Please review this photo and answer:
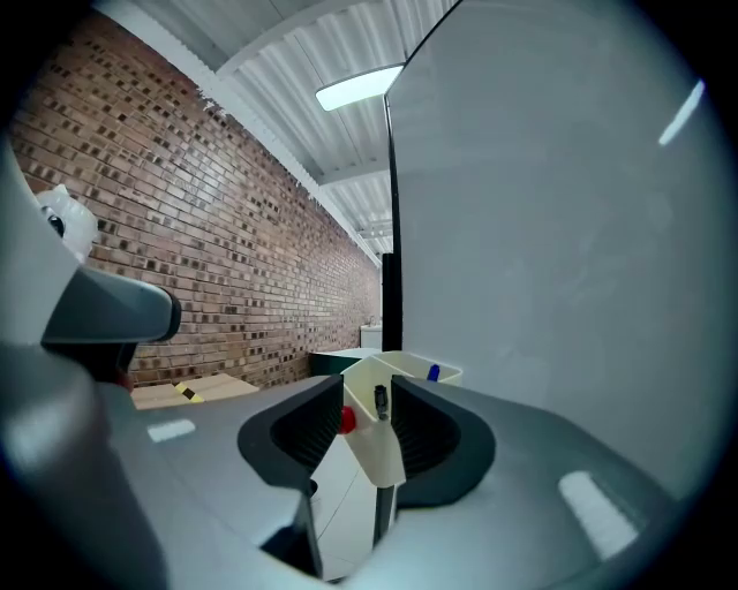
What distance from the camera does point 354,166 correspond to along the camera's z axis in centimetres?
208.8

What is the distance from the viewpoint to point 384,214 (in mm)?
3401

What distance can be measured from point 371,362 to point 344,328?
8.604 ft

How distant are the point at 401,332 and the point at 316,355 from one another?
68.06 inches

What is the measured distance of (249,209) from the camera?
1.154 metres

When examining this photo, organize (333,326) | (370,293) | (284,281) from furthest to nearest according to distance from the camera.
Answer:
(370,293) > (333,326) > (284,281)

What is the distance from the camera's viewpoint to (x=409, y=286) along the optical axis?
25.1cm

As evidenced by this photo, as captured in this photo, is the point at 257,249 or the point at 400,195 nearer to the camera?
the point at 400,195

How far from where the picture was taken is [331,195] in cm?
273.6

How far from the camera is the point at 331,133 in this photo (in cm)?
156.5

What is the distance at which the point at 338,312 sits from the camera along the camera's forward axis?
2.628 meters

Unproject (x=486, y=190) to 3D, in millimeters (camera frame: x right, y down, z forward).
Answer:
(125, -108, 148)

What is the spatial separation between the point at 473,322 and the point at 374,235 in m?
3.782

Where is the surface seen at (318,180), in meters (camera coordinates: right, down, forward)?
(-0.708, -1.633, 2.233)

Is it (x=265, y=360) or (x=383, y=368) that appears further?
(x=265, y=360)

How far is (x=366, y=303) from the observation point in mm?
4019

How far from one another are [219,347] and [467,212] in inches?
54.49
